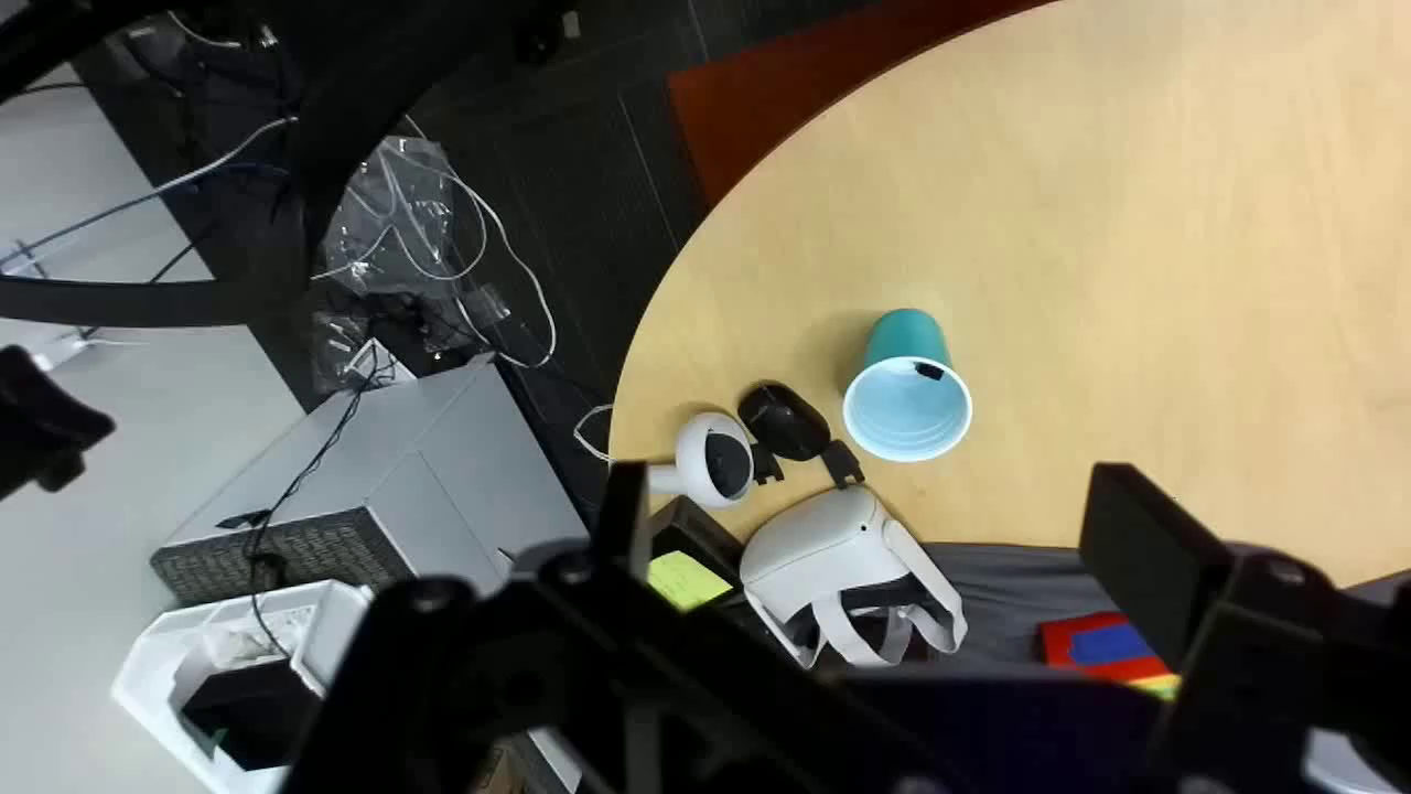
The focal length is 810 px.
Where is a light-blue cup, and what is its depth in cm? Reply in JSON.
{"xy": [908, 409], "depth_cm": 67.0}
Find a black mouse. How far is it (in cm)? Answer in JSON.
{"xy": [786, 422], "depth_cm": 73.5}
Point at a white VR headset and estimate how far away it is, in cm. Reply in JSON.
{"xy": [830, 547], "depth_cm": 74.1}
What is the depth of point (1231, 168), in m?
0.58
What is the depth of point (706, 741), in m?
0.09
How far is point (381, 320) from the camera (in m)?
1.62
